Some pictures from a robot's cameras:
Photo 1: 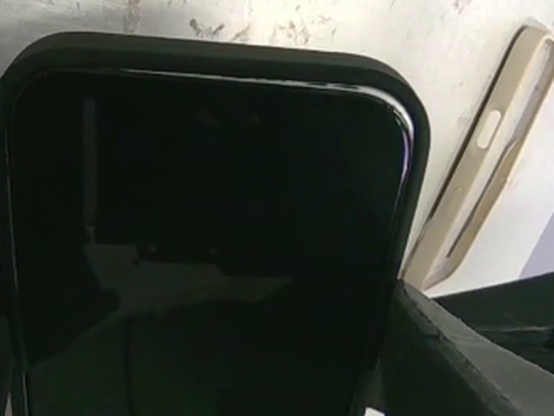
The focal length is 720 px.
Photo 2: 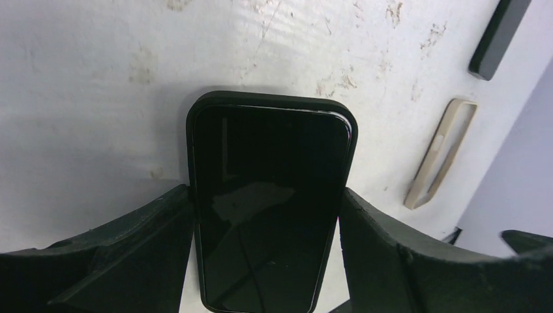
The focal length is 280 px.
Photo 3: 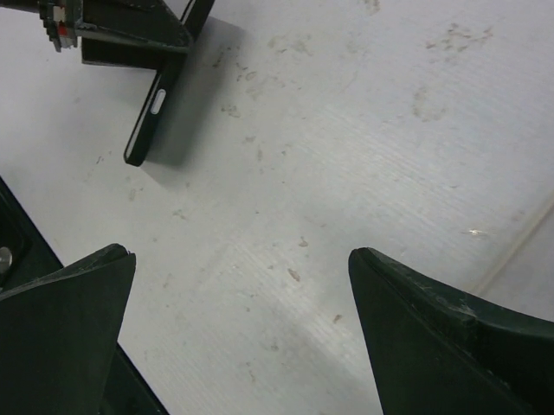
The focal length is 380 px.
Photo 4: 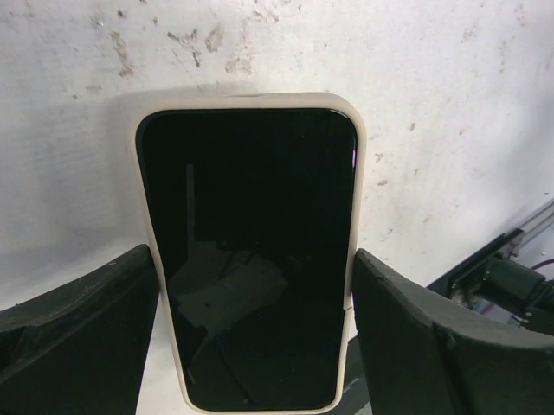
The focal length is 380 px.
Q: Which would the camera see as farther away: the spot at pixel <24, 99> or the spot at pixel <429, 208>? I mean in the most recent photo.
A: The spot at pixel <429, 208>.
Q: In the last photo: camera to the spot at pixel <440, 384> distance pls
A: 69 millimeters.
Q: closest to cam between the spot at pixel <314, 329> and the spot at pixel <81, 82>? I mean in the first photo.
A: The spot at pixel <81, 82>.
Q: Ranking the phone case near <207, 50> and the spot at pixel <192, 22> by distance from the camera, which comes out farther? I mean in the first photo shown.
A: The spot at pixel <192, 22>.
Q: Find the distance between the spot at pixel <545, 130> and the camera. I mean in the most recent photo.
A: 455 millimeters.
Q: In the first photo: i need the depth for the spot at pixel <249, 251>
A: 131 millimeters.
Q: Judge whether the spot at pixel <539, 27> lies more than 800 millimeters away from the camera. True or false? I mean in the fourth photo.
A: False.
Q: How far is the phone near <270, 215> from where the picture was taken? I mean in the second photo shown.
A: 143 millimeters.
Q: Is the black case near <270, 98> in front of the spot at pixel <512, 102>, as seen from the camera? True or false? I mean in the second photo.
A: True.
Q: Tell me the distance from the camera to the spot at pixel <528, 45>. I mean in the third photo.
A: 240 millimeters.
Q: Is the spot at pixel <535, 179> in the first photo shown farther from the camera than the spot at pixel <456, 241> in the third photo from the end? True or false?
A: False.
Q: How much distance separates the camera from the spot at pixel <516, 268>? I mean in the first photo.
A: 732 millimeters.
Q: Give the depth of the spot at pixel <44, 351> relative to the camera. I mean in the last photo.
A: 70 millimeters.
